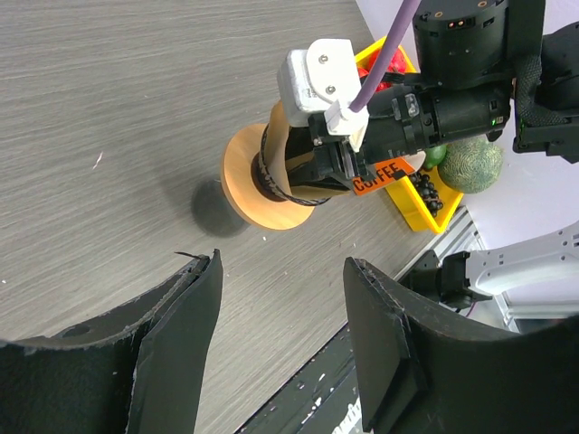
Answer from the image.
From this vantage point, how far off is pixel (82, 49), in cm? ~43.6 centimeters
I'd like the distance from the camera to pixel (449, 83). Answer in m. ~0.236 meters
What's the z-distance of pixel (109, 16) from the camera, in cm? ~46.5 centimeters
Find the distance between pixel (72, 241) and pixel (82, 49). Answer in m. ~0.242 meters
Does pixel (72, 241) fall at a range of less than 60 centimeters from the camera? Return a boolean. true
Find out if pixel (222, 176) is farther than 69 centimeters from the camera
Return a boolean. false
